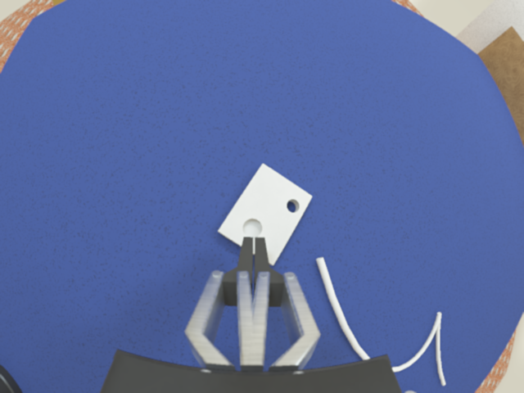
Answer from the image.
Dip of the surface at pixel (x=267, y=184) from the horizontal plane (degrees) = 0
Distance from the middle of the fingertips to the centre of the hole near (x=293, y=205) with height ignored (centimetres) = 5.4
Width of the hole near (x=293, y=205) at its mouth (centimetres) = 1.3
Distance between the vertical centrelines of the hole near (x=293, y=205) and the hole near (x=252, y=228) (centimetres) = 4.2
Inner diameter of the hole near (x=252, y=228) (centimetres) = 1.7
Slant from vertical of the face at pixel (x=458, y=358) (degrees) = 90
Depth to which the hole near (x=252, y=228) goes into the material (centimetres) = 0.6
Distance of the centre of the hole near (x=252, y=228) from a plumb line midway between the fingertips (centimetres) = 1.7
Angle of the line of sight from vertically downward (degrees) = 16
